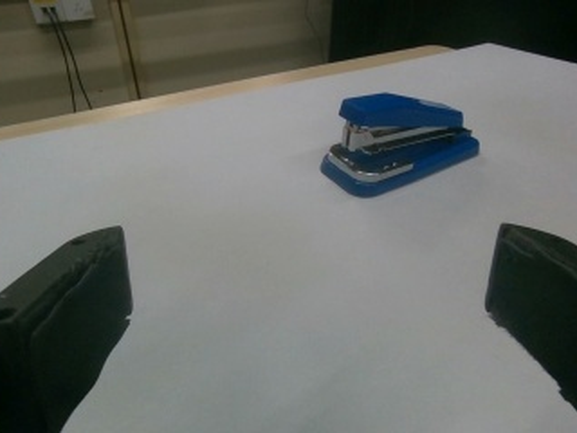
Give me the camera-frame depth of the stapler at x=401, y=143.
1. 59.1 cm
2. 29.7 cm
2.

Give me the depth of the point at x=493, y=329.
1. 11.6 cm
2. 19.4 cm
2.

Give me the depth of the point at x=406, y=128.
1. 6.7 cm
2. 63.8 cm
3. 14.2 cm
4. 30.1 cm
4.

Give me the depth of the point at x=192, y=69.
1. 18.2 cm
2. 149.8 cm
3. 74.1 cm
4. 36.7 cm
2.

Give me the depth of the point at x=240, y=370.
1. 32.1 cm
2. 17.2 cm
2.

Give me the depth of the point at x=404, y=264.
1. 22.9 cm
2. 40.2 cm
1.

